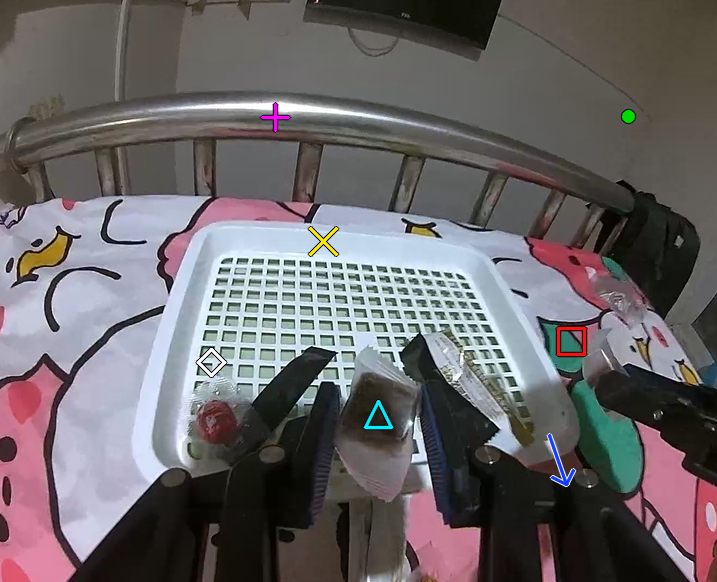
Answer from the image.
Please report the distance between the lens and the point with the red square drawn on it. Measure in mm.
340 millimeters
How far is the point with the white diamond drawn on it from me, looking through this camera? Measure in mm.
226 millimeters
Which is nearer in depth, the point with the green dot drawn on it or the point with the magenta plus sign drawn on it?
The point with the magenta plus sign drawn on it
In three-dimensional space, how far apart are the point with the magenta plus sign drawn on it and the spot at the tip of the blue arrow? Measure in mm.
402 millimeters
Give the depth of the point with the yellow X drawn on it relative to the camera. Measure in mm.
336 millimeters
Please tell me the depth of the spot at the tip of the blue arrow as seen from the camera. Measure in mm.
60 millimeters
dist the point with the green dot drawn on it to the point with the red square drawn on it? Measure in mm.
2069 millimeters
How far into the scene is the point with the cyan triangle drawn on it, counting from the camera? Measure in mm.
114 millimeters
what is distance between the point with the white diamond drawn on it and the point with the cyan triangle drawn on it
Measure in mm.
161 millimeters
